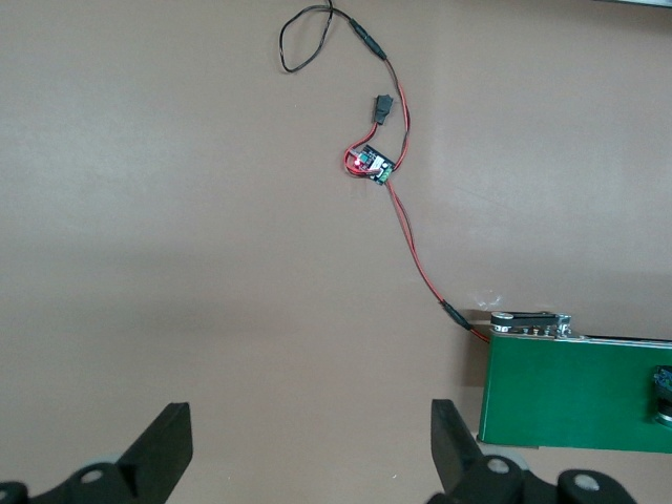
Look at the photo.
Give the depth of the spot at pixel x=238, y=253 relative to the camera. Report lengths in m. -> Estimated at 0.57 m.
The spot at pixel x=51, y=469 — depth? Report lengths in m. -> It's about 0.60 m away.
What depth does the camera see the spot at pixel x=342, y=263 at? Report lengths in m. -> Approximately 0.58 m.
